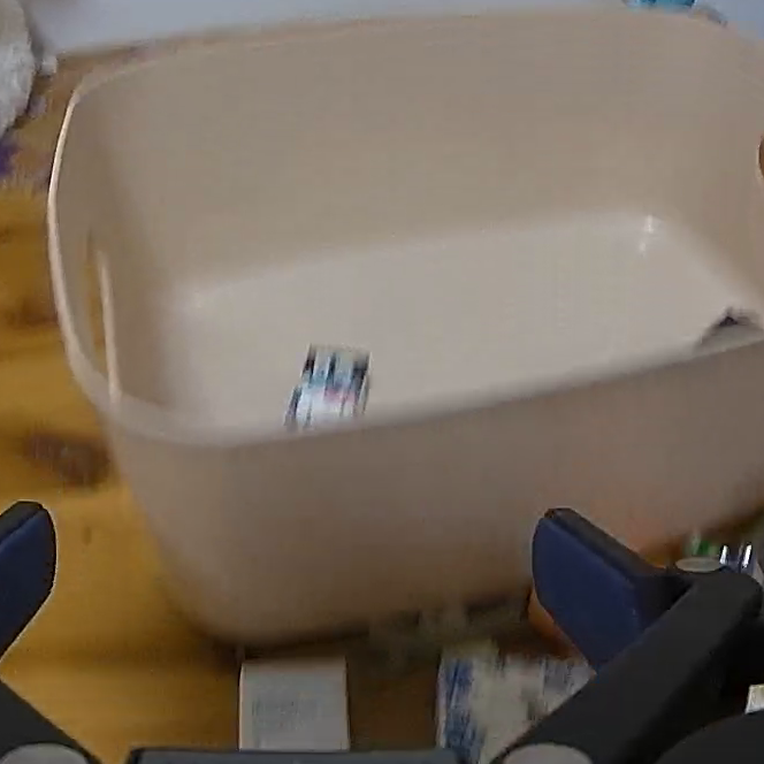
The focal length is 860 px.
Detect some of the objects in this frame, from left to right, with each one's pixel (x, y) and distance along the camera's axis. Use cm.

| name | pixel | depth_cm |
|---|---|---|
| small white box | [287, 705] | 23.1 |
| blue and white packet | [333, 387] | 31.3 |

